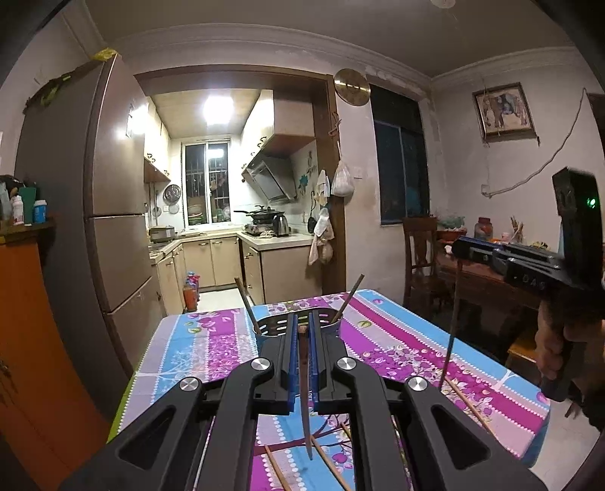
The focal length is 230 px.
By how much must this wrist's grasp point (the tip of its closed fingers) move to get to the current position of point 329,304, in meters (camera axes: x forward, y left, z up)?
(0.645, -0.096, -0.127)

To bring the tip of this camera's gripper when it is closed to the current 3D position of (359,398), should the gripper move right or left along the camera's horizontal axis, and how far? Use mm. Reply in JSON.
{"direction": "right", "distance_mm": 18}

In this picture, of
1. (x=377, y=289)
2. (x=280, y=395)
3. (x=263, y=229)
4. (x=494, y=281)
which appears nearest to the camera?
(x=280, y=395)

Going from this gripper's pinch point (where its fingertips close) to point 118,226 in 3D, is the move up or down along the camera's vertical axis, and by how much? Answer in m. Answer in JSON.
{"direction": "up", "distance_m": 0.167}

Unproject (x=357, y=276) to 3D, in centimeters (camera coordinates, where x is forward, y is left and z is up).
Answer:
(180.7, -43.9, -15.0)

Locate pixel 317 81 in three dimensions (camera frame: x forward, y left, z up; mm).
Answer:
(1452, -127, 1386)

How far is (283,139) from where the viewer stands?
5.970 feet

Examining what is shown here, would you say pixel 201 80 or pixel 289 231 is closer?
pixel 201 80

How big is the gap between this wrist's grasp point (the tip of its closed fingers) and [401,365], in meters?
0.419

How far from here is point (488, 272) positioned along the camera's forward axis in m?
0.891

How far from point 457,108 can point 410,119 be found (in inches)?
22.56

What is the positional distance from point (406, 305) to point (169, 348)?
80.56 inches

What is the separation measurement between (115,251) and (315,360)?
98.8cm

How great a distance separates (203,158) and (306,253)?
2583 mm

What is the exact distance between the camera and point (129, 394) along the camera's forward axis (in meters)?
0.317

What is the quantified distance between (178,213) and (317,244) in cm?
246.7

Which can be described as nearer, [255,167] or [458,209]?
[458,209]

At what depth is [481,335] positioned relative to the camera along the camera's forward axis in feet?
4.141

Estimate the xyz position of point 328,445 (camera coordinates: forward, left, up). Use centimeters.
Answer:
(26.0, -3.9, -27.9)

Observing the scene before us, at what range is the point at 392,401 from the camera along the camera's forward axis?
0.202 feet

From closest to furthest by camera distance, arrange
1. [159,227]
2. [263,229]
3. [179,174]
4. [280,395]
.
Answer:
[280,395]
[263,229]
[159,227]
[179,174]

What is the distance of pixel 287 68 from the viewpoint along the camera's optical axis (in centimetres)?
130.8

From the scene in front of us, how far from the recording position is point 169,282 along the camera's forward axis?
1855mm

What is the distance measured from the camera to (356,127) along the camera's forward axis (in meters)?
1.600

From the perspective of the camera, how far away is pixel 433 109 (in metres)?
1.924

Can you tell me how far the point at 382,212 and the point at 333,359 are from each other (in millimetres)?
1977
